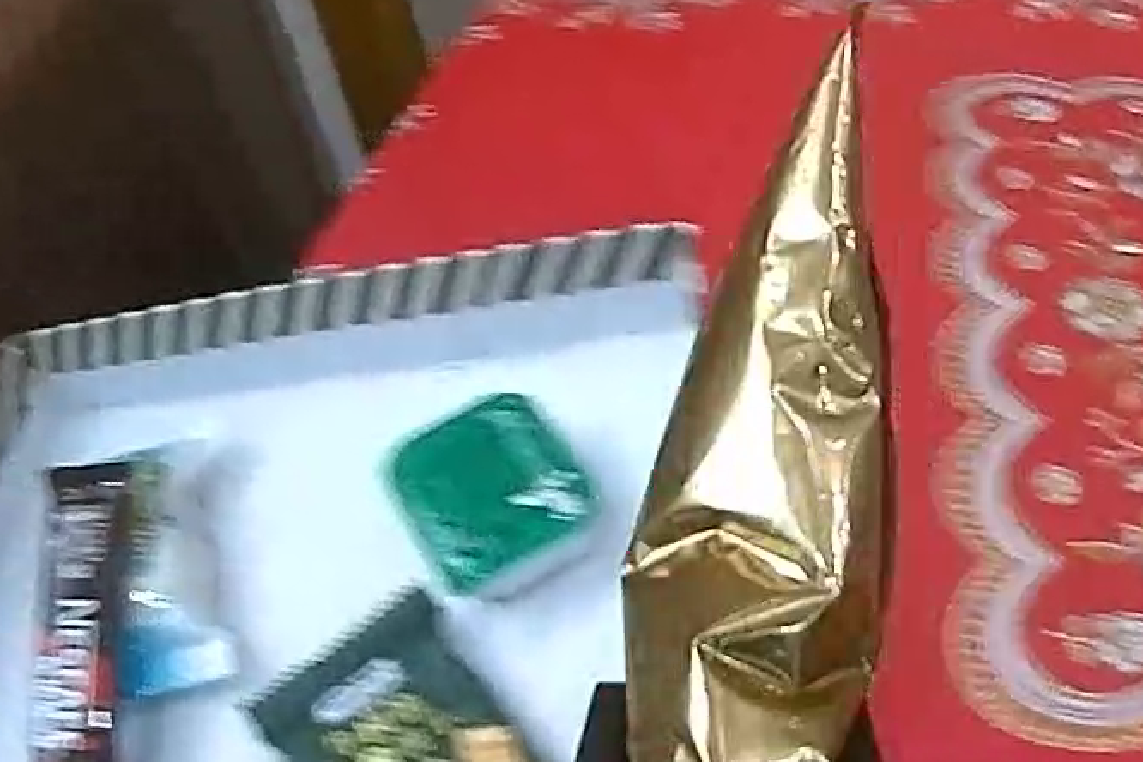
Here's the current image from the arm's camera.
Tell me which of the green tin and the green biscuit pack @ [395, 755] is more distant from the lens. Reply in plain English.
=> My answer is the green tin.
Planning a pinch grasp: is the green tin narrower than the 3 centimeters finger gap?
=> no
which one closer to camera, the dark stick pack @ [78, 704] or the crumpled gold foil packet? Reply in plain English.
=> the crumpled gold foil packet
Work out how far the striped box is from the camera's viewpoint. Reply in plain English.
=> It's roughly 28.3 centimeters from the lens.
